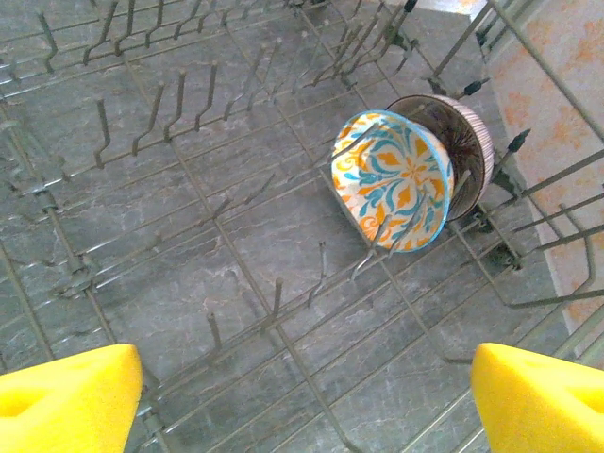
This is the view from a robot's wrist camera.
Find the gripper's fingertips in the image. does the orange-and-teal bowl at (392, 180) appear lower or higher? Higher
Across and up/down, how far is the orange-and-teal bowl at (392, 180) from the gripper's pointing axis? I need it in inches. Right by 3.2 in, down by 1.8 in
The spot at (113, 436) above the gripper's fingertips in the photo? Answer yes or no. No
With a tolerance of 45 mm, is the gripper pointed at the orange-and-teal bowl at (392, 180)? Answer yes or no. No
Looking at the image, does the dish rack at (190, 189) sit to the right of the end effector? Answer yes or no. No
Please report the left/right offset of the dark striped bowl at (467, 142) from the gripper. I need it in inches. Right by 4.9 in
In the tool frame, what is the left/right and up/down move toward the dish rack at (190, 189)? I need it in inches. Left by 4.4 in, down by 2.1 in
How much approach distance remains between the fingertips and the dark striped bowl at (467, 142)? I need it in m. About 0.212 m
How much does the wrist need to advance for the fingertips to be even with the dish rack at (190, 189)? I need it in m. About 0.264 m
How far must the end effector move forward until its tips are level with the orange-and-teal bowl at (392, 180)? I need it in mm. About 266 mm
